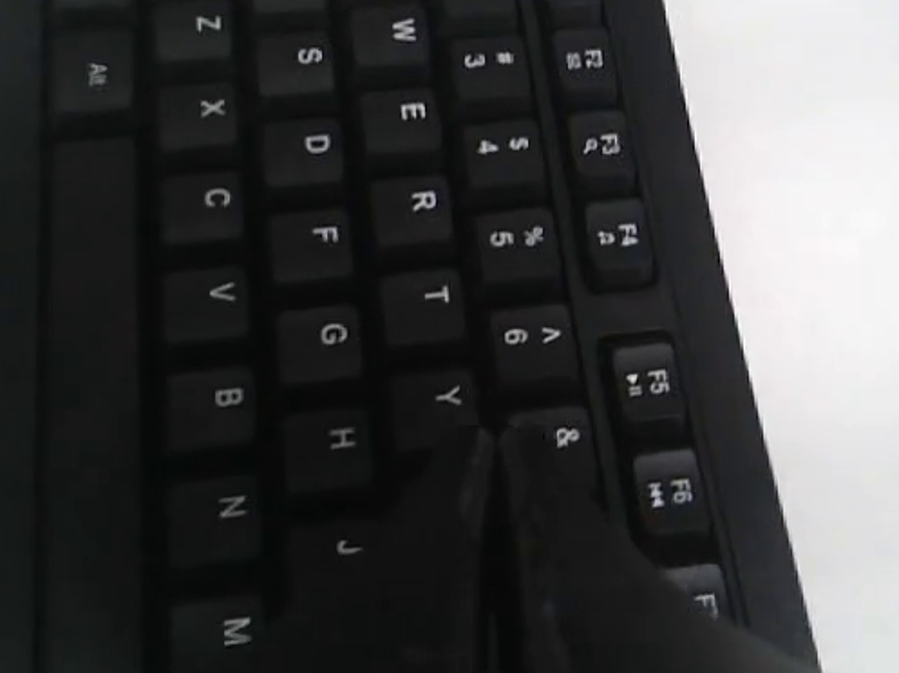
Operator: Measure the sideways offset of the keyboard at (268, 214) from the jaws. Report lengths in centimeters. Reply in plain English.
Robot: Around 4.1 cm to the left.
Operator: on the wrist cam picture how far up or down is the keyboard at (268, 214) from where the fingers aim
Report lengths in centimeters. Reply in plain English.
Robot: The keyboard at (268, 214) is 2.8 cm up.
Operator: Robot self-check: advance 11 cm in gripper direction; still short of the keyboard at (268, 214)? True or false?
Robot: False
